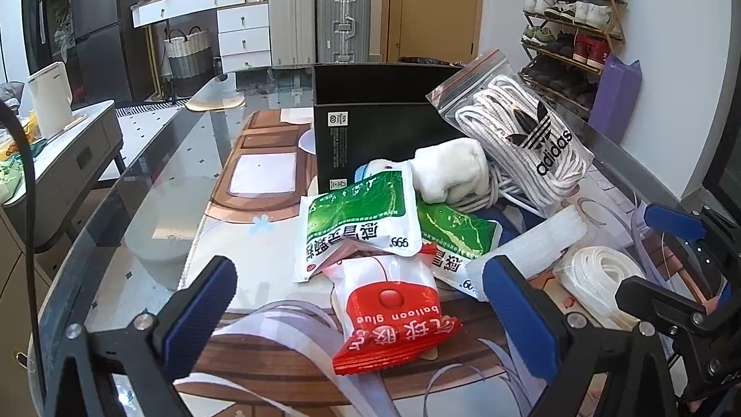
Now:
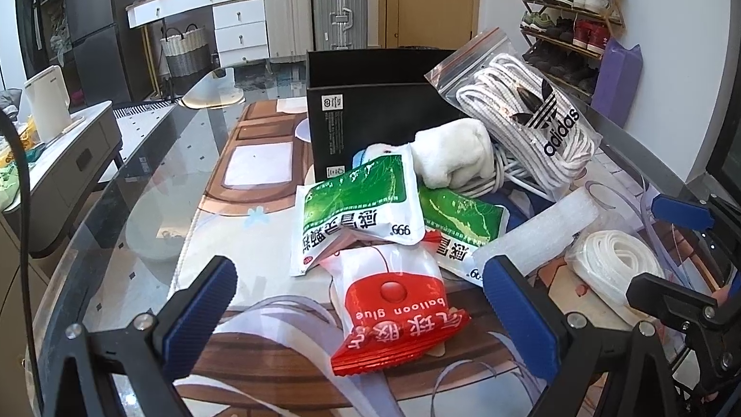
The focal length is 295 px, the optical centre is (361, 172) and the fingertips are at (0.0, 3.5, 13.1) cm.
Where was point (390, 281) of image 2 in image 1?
[388, 289]
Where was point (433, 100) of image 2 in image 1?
[432, 119]
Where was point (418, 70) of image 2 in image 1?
[420, 90]
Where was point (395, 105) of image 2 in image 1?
[397, 123]
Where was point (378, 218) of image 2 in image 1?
[379, 230]
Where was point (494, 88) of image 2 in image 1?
[491, 110]
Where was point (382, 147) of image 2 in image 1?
[383, 163]
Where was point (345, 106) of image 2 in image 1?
[350, 123]
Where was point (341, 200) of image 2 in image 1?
[344, 212]
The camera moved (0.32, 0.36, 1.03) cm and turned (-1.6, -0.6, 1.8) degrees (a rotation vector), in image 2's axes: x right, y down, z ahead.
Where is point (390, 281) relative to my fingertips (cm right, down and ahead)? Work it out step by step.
In image 1: (388, 289)
Lens distortion: small
Without the rotation = (388, 289) rotated by (1.6, 0.6, -1.8) degrees = (394, 279)
Disparity in x = 394 - 390 = 4 px, too small to triangulate
Estimated depth ~ 12.2 cm
Right of the camera ~ 1.3 cm
Down from the camera ~ 4.8 cm
Offset = (right, down, depth) - fingertips = (1.3, 4.8, 12.2) - (0.0, 3.5, 13.1) = (1.3, 1.3, -0.9) cm
If I closed now, would that point be between the fingertips? yes
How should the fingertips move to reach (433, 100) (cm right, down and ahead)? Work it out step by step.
In image 1: (432, 119)
Lens distortion: small
Without the rotation = (432, 119) rotated by (1.6, 0.6, -1.8) degrees = (434, 108)
Disparity in y = 108 - 100 = 8 px, too small to triangulate
Estimated depth ~ 18.7 cm
Right of the camera ~ 4.8 cm
Down from the camera ~ -4.7 cm
Offset = (right, down, depth) - fingertips = (4.8, -4.7, 18.7) - (0.0, 3.5, 13.1) = (4.8, -8.2, 5.6) cm
If I closed now, would that point be between the fingertips? no
